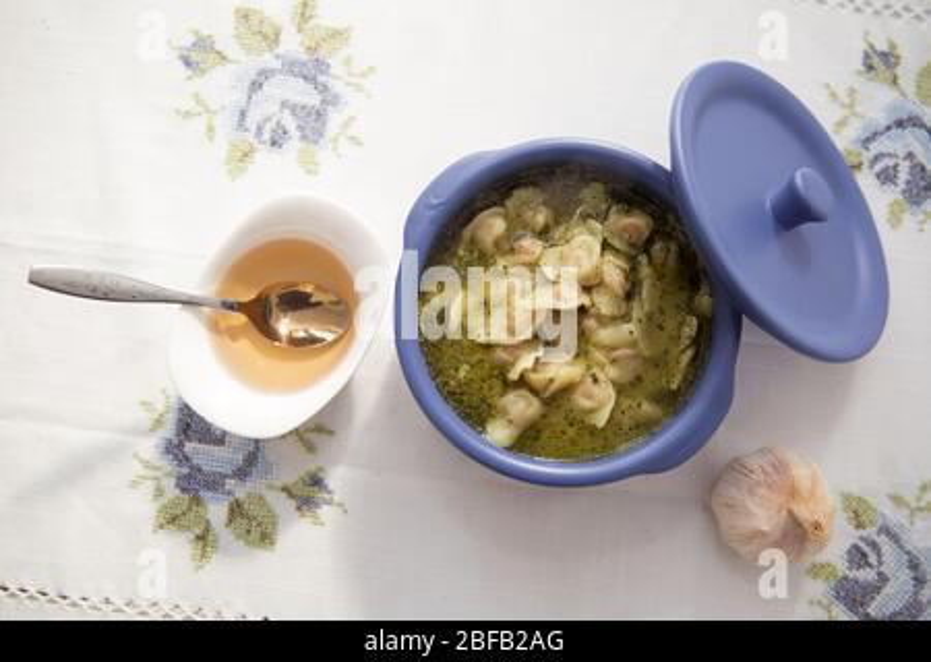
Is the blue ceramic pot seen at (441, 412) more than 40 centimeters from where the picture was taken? yep
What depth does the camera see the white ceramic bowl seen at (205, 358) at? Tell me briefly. Roughly 60.6 centimeters.
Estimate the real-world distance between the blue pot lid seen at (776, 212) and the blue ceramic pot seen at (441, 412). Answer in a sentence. It comes to 16.9 centimeters.
